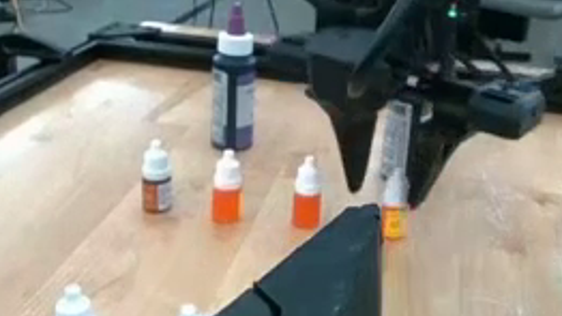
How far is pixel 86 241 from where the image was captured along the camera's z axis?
46.4 centimetres

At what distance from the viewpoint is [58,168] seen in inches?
22.07

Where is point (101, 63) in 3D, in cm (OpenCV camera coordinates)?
(-19.3, -10.6, 80.6)

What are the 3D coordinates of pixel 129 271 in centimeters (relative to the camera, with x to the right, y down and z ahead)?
(-8.6, 6.5, 43.5)

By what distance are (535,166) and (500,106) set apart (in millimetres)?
242

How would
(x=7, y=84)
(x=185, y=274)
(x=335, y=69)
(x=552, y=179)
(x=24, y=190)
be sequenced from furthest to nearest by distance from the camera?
(x=7, y=84) > (x=552, y=179) > (x=24, y=190) > (x=185, y=274) > (x=335, y=69)

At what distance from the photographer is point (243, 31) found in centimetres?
60.4

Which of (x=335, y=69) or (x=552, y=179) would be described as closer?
(x=335, y=69)

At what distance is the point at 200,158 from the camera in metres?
0.587

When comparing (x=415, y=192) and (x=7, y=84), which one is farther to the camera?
(x=7, y=84)

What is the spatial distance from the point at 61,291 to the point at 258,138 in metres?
0.254

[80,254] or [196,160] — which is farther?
[196,160]

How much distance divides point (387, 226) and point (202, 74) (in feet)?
1.250

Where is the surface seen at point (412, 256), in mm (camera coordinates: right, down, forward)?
(88, 65, 459)

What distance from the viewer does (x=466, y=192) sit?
21.65 inches

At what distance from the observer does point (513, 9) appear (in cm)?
94.8

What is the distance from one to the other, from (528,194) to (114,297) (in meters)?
0.325

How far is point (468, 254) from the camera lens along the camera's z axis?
463mm

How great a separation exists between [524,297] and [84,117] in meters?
0.423

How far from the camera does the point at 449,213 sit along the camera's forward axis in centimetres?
51.4

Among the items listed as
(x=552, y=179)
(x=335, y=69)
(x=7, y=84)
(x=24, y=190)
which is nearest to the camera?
(x=335, y=69)

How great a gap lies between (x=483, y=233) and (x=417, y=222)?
0.159ft

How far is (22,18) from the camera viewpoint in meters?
3.256
